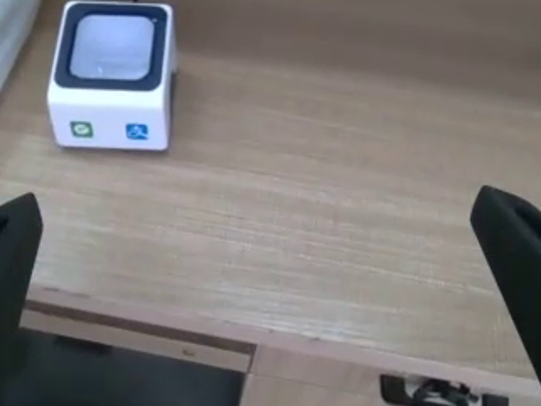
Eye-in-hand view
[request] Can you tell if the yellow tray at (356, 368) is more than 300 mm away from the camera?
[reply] This image doesn't seem to have a yellow tray in it.
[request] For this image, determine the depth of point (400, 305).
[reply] 417 mm
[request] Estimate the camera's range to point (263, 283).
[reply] 407 mm
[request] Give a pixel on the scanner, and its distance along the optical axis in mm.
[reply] (112, 73), 425 mm
